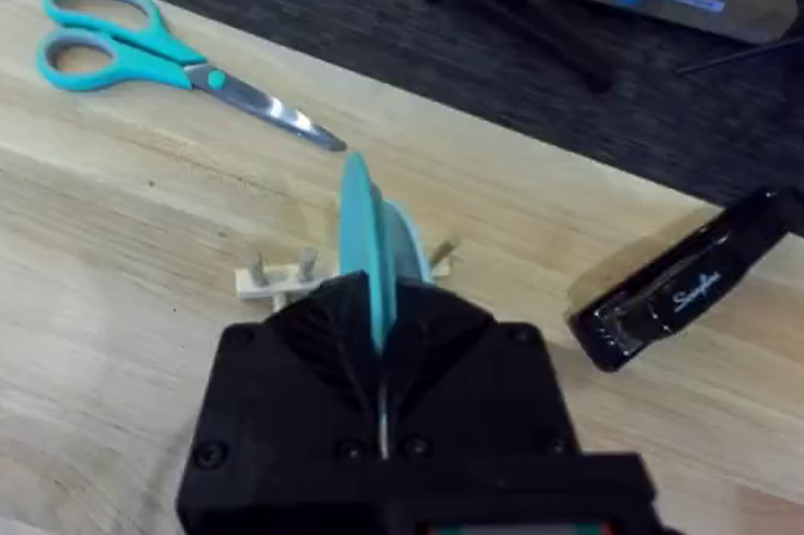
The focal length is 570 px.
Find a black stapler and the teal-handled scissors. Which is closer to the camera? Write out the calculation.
Black stapler: pixel (659, 300), depth: about 30.5 cm
Teal-handled scissors: pixel (150, 56), depth: about 35.6 cm
Compare the depths: 30.5 < 35.6
Closer to the camera: black stapler
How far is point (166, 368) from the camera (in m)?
0.319
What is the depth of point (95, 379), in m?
0.312
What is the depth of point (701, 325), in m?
0.374
